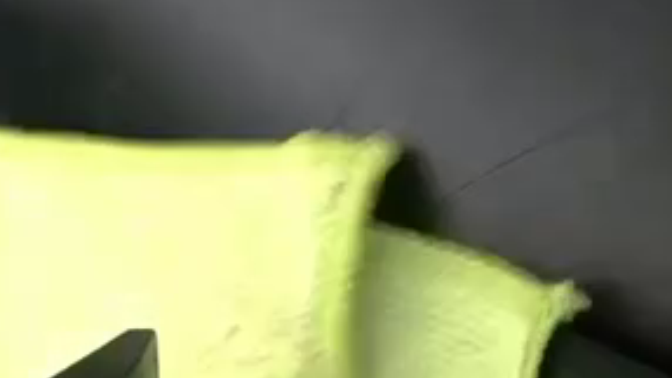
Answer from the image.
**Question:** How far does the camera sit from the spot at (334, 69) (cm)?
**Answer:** Looks like 12.5 centimetres.

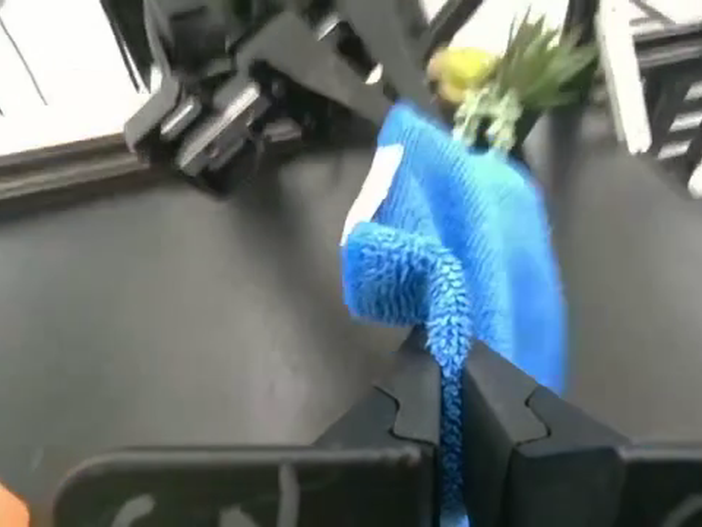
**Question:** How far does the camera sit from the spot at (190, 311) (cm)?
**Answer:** Looks like 34.4 centimetres.

